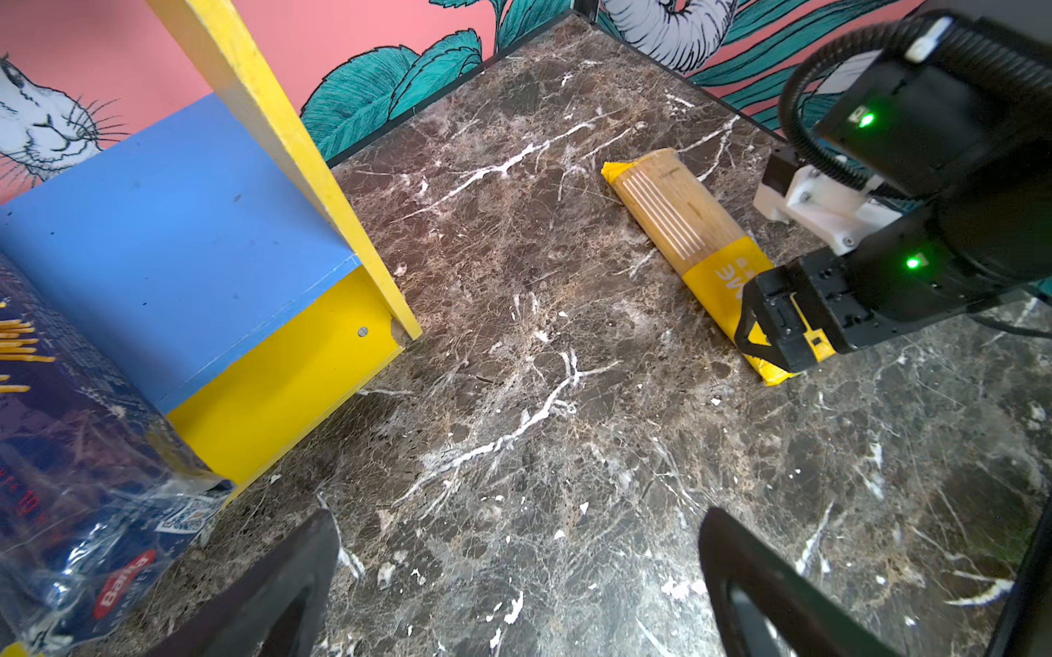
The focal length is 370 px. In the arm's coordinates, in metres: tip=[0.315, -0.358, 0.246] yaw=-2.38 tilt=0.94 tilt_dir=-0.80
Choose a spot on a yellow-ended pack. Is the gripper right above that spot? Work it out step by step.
Yellow-ended pack: at (707, 247)
Going straight down, the gripper lands at: (519, 523)
Error right in the picture ≈ 0.191 m
Error up in the picture ≈ 0.225 m
Picture right, in the arm's axes = (cos(yaw), sin(yaw)) = (cos(-2.38), sin(-2.38)) = (-0.724, -0.690)
Picture up, in the arm's axes = (-sin(yaw), cos(yaw)) = (0.690, -0.724)
Move = error right × picture right + error up × picture up = 0.191 × (-0.724, -0.690) + 0.225 × (0.690, -0.724) = (0.017, -0.295) m
Goal = tip + move = (0.315, -0.358) + (0.017, -0.295) = (0.332, -0.653) m
Length of the move = √(0.017² + (-0.295)²) = 0.295 m
Lined up (within 0.02 m)? 0.295 ≥ 0.02, so no
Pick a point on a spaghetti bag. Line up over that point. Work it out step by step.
Spaghetti bag: at (111, 496)
Going straight down, the gripper lands at: (519, 523)
Error right in the picture ≈ -0.156 m
Error up in the picture ≈ 0.012 m
Picture right, in the arm's axes = (cos(yaw), sin(yaw)) = (cos(-2.38), sin(-2.38)) = (-0.724, -0.690)
Picture up, in the arm's axes = (-sin(yaw), cos(yaw)) = (0.690, -0.724)
Move = error right × picture right + error up × picture up = -0.156 × (-0.724, -0.690) + 0.012 × (0.690, -0.724) = (0.121, 0.099) m
Goal = tip + move = (0.315, -0.358) + (0.121, 0.099) = (0.436, -0.259) m
Length of the move = √(0.121² + 0.099²) = 0.156 m
Lined up before moving (within 0.02 m)? 0.156 ≥ 0.02, so no
